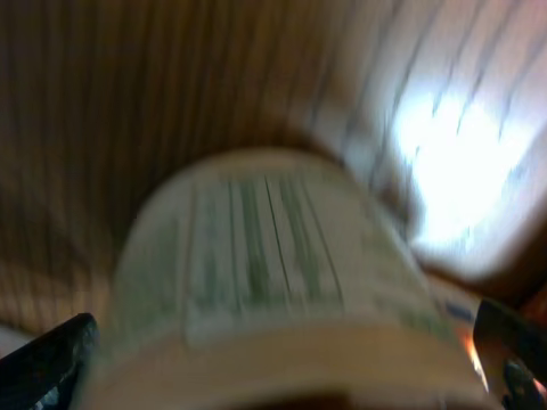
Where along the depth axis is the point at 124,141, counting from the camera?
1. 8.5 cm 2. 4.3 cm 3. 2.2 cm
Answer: 1.
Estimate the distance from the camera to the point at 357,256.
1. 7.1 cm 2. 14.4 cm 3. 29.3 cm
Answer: 1.
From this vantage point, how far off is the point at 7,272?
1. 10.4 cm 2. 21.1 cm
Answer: 1.
